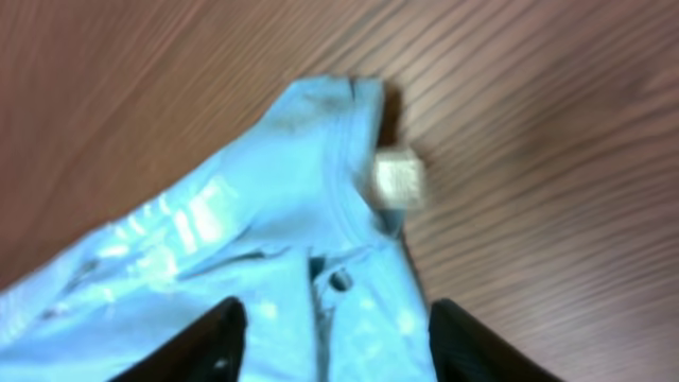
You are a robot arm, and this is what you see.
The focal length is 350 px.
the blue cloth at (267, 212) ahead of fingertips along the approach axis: 13.9cm.
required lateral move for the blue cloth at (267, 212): Left.
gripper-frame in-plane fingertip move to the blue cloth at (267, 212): 4.8cm left, 4.3cm down.
